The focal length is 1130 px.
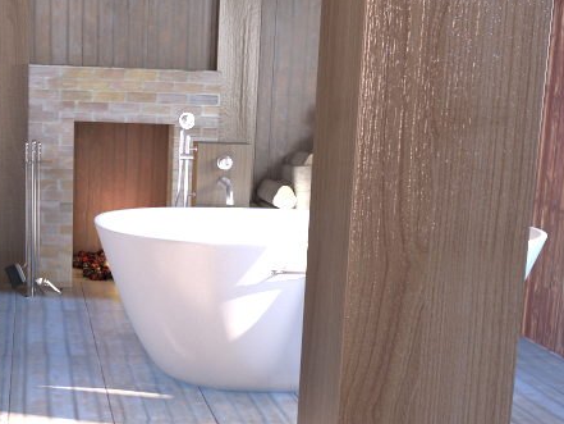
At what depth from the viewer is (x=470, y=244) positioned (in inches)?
63.1

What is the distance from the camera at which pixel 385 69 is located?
1549 millimetres

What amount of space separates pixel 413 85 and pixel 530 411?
3.31 m

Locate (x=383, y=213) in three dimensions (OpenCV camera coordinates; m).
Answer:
(0.14, 0.00, 1.57)

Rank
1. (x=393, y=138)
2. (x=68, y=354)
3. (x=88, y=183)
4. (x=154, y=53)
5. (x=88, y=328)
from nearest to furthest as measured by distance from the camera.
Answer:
(x=393, y=138) → (x=68, y=354) → (x=88, y=328) → (x=154, y=53) → (x=88, y=183)

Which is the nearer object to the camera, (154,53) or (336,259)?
(336,259)

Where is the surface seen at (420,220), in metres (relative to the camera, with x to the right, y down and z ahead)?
(0.19, 0.01, 1.59)

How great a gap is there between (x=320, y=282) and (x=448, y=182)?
0.86 feet

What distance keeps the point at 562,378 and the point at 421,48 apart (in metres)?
3.91

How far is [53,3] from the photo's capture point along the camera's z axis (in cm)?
673

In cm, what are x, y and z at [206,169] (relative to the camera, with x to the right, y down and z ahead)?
(-37, -20, 553)

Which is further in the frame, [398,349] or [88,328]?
[88,328]

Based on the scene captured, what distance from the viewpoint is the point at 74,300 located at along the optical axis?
6.35m

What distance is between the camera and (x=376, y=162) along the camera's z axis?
156 centimetres

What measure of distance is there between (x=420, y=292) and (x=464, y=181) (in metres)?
0.16

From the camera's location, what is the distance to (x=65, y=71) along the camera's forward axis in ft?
21.6

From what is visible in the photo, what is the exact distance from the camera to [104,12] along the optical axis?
6.80 metres

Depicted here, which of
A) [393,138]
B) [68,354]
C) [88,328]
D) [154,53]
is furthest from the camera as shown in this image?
[154,53]

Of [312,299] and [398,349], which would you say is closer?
[398,349]

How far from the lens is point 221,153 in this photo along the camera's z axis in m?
5.54

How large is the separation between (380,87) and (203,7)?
5.51m

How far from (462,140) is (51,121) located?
5278 mm

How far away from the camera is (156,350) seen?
465cm
